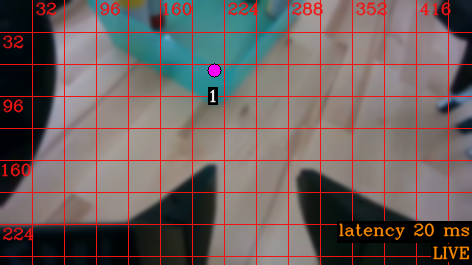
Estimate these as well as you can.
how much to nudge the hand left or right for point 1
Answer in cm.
left by 3.2
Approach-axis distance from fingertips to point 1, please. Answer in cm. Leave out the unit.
12.9
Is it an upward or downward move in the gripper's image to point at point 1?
up
